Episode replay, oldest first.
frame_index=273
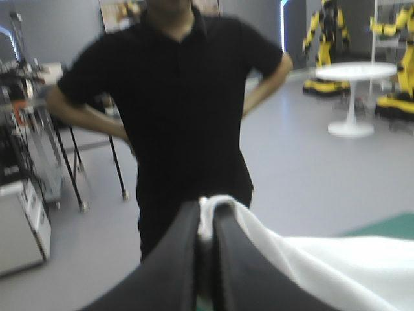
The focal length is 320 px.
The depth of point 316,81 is 5.09m.
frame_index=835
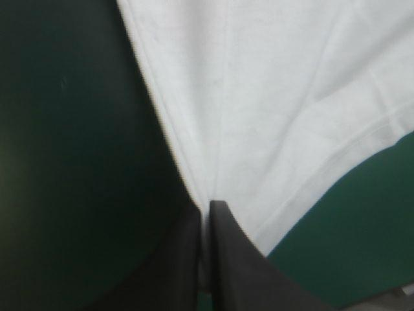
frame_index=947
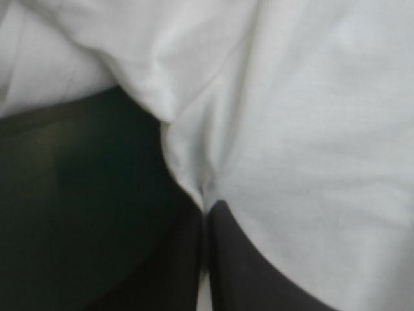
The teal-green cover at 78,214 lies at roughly 0.12m from the camera.
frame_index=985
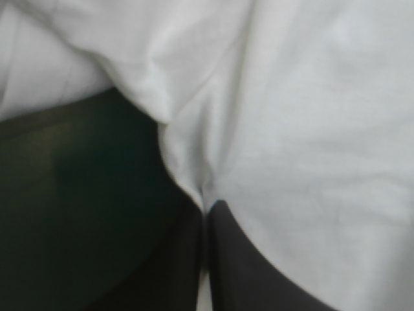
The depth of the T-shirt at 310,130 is 0.12m.
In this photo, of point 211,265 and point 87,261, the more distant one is point 87,261.
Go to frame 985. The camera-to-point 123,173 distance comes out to 0.12m.
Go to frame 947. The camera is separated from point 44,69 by 0.10m.
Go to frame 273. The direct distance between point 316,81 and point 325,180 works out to 2.72m.
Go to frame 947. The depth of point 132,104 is 0.11m.
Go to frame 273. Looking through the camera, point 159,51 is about 0.81m away.
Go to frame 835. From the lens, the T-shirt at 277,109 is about 0.18m away.
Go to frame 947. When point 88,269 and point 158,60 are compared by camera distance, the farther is point 88,269.
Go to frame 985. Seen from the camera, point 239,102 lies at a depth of 0.11m.
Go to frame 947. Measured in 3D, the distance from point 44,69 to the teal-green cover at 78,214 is 0.05m.
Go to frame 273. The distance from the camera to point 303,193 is 2.64m.
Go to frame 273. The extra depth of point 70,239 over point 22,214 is 0.42m.
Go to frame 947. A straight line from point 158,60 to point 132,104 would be 0.02m long.
